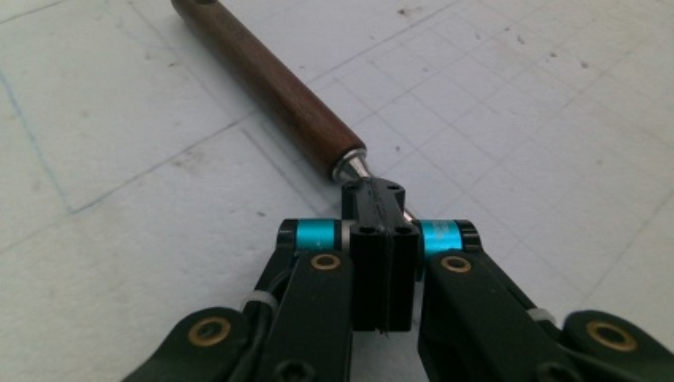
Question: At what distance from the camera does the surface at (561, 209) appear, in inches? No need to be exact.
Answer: around 5in

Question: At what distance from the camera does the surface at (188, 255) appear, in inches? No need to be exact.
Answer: around 4in

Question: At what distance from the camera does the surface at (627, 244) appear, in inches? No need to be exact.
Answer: around 4in

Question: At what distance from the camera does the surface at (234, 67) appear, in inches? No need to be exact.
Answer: around 5in

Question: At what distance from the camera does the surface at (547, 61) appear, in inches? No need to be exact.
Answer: around 6in

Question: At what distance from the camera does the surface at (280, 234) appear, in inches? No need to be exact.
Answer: around 3in

